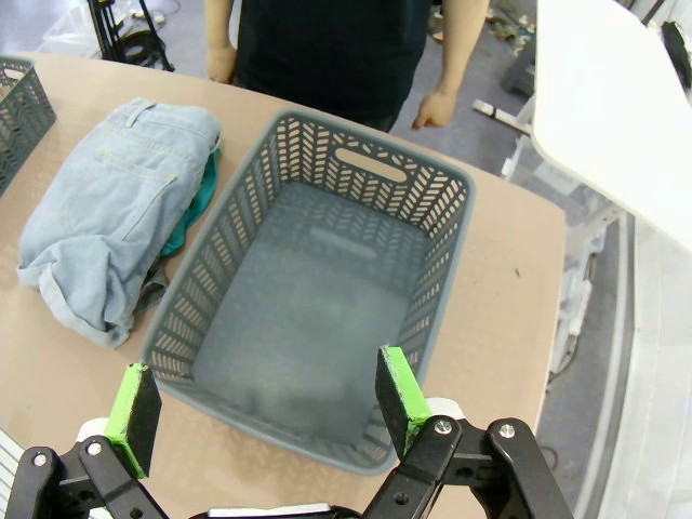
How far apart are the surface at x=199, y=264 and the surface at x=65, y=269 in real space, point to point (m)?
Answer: 0.160 m
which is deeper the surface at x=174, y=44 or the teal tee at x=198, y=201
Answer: the surface at x=174, y=44
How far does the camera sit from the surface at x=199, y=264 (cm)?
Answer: 33.4 cm
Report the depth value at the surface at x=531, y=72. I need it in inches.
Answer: 70.5 in
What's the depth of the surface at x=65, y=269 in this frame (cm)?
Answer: 33.4 cm
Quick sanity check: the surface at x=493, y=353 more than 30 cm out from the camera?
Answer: yes
